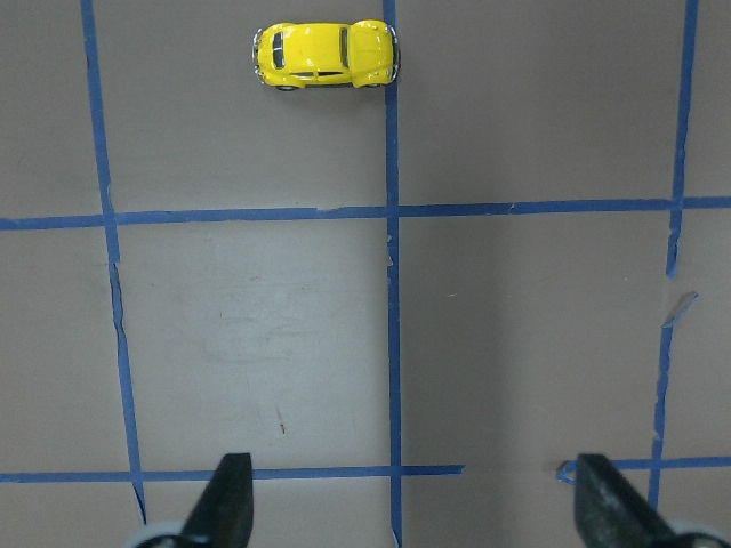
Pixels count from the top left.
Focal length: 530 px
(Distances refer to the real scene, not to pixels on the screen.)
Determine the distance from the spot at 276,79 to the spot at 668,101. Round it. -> 13 in
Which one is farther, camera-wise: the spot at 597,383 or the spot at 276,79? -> the spot at 597,383
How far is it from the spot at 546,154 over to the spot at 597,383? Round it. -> 8 in
